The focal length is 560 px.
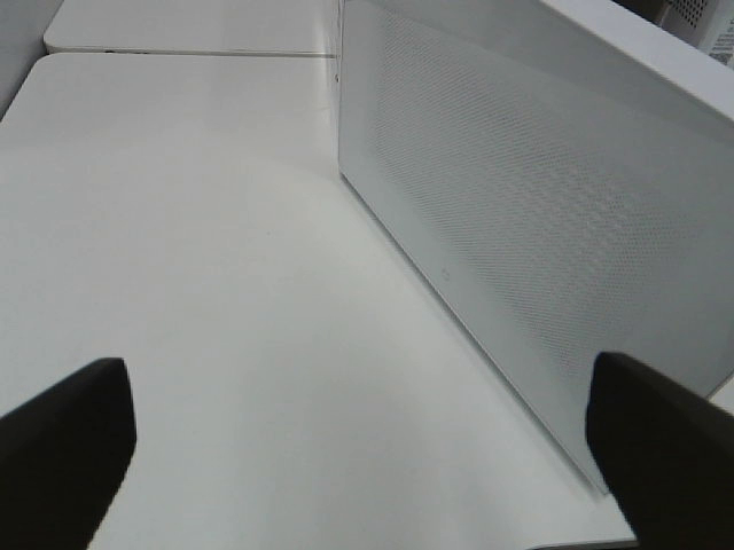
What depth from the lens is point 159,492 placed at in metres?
0.347

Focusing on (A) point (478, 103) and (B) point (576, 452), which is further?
(B) point (576, 452)

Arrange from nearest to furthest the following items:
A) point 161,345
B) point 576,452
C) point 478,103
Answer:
1. point 478,103
2. point 576,452
3. point 161,345

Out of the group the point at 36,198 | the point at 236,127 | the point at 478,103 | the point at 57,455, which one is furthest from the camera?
the point at 236,127

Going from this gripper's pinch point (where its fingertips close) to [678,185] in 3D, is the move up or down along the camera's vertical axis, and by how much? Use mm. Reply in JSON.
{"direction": "up", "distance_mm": 59}

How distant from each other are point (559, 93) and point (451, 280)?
0.606 feet

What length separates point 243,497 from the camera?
0.347 m

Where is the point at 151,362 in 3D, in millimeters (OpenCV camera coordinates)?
(-152, 81, 407)

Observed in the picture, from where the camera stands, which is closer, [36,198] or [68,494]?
[68,494]

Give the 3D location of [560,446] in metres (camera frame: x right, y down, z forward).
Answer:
(0.129, 0.130, 0.378)

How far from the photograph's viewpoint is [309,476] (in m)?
0.357

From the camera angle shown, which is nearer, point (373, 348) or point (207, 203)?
point (373, 348)

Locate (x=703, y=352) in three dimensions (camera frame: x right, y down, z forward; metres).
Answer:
(0.150, 0.045, 0.253)

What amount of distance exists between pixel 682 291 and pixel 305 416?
24.2cm

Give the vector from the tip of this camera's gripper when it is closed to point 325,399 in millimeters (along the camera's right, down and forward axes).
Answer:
(-27, 72, 272)

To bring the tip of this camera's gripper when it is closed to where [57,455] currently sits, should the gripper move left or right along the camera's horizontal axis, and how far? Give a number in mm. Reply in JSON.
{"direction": "left", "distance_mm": 50}

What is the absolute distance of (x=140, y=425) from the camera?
1.230 ft

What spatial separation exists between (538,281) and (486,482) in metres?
0.132

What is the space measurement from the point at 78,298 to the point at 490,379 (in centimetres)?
31.9

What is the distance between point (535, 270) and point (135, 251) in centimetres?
32.4

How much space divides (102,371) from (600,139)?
23.5 centimetres

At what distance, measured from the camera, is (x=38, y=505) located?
0.287 ft

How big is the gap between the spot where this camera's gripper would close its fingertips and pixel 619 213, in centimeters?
19.7

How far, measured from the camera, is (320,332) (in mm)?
429

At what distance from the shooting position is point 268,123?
1.983 feet

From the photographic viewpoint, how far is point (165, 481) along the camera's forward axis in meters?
0.351

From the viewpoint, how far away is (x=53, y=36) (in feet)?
2.301
